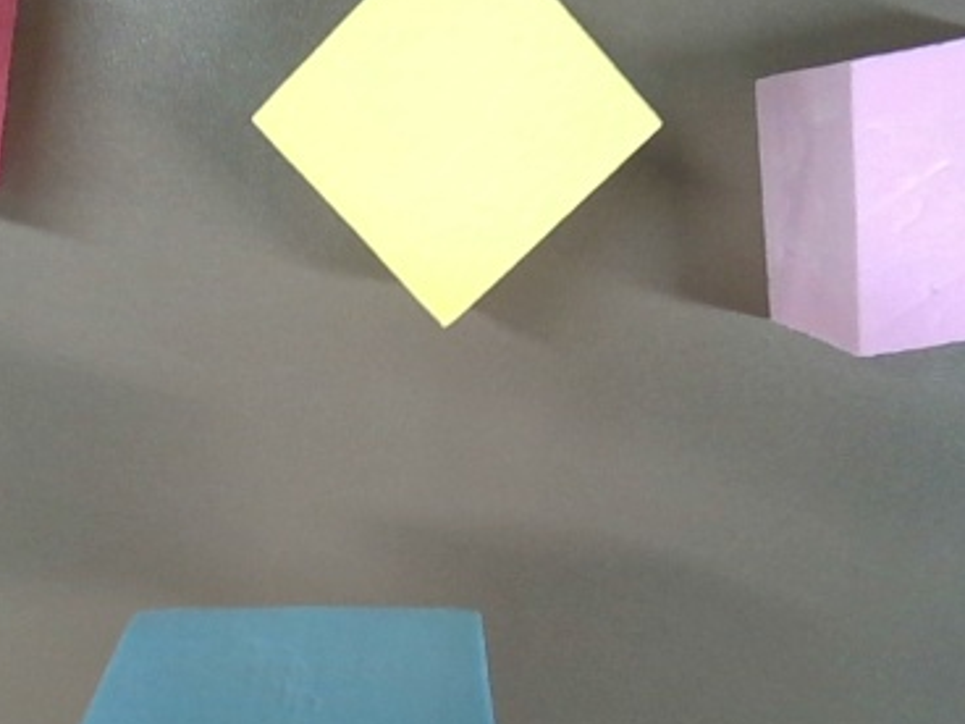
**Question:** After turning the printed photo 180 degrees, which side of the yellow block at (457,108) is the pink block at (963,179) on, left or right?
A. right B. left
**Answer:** B

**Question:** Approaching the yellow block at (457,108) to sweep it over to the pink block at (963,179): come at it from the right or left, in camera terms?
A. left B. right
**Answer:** A

